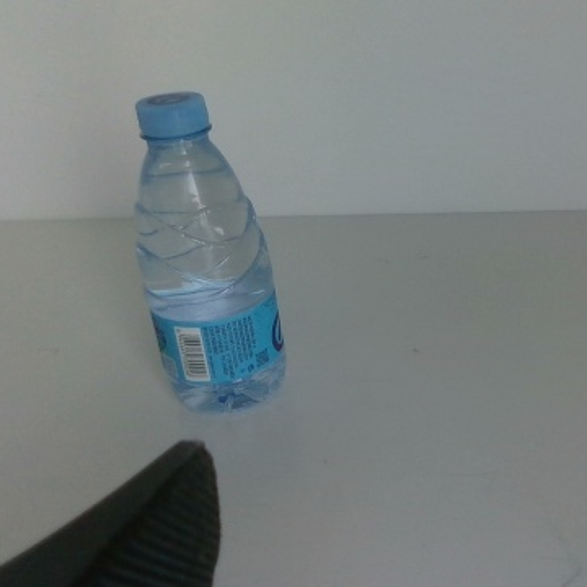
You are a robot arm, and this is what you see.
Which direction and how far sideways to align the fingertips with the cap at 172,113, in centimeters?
11.1 cm to the left.
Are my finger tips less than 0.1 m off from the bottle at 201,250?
No.
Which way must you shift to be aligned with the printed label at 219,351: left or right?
Left.
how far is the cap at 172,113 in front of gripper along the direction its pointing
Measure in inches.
9.4 in.
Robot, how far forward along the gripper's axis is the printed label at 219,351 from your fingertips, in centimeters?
25.0 cm.
